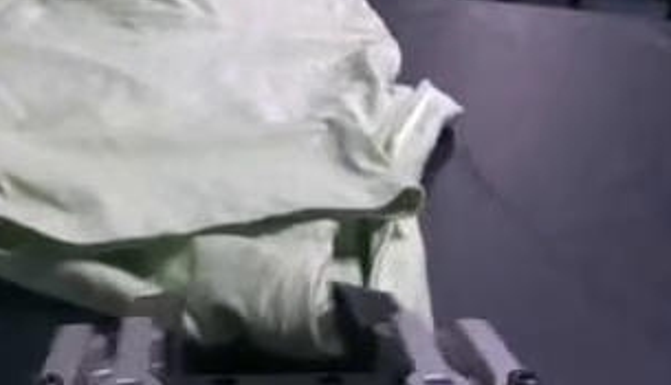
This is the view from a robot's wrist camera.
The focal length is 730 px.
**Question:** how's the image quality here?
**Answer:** blurry and low-res

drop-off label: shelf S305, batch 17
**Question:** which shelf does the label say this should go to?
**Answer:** The label says it goes to shelf S305.

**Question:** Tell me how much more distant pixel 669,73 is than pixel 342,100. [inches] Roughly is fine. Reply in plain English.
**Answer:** It's 5 inches deeper.

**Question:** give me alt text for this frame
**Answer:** A crumpled pale green-white cloth lies on a dark surface in front of a gripper.

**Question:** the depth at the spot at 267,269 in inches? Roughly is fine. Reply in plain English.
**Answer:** The depth is 10 inches.

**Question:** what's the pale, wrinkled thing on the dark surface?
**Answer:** a piece of fabric, likely a garment

